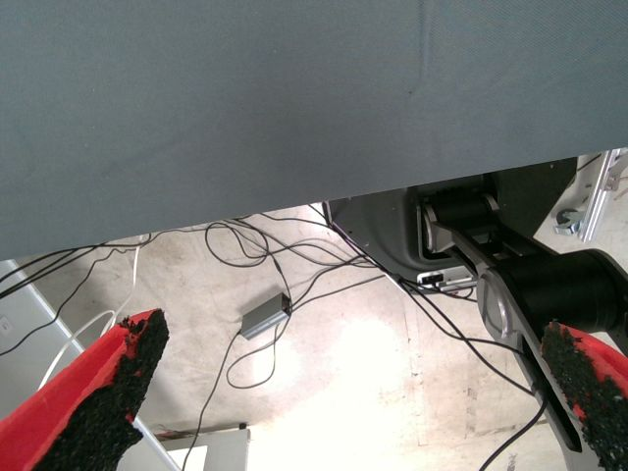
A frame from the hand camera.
Estimate the distance from the camera to the point at <423, 197>.

100 centimetres

Work out how far the point at <212, 108> is from the camera's viewpoint.

24 centimetres

Do you think the point at <84, 232> or the point at <66, 127> is closer to the camera?

the point at <66, 127>

Give me the depth of the point at <551, 174>.

94 centimetres

Estimate the camera's range to the point at <499, 209>.

94 centimetres

Depth reading at the point at <128, 264>?

144 centimetres

